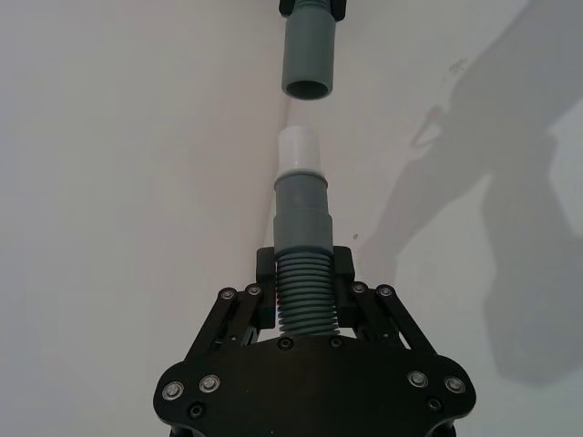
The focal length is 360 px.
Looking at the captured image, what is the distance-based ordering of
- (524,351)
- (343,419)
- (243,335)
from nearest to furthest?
(343,419) < (243,335) < (524,351)

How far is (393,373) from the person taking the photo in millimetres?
104

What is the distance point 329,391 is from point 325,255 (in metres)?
0.067

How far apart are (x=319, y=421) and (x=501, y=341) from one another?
0.482 ft

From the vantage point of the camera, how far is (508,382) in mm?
178

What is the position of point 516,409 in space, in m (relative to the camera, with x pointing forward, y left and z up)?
(0.169, -0.108, -0.090)

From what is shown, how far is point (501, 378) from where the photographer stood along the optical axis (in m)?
0.181

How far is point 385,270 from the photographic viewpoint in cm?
28.7

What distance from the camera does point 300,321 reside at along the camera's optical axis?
0.476ft

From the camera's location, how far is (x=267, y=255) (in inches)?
6.27

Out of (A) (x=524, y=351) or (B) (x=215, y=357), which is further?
(A) (x=524, y=351)

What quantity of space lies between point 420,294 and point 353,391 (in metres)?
0.168

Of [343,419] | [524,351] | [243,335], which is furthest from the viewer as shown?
[524,351]

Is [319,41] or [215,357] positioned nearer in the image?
[215,357]

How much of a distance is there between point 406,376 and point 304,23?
5.99 inches

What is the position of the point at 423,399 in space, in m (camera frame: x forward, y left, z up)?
(0.096, -0.036, -0.048)

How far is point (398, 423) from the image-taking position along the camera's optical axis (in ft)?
0.297

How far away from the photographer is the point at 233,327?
13.0 centimetres

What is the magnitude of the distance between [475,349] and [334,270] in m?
0.108

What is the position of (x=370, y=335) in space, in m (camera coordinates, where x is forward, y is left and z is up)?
(0.133, -0.030, -0.043)

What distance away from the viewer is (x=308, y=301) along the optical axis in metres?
0.148

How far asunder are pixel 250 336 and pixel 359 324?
0.043 metres

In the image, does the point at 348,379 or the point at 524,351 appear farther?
the point at 524,351
